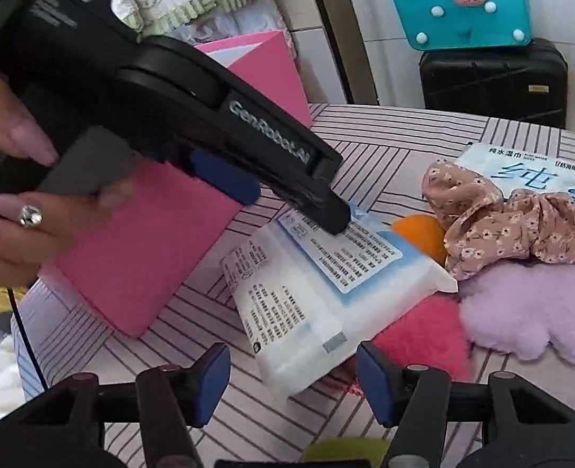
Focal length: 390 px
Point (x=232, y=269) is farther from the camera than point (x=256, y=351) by 6.9 cm.
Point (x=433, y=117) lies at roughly 35.5 cm from the camera.
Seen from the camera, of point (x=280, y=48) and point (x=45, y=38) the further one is point (x=280, y=48).
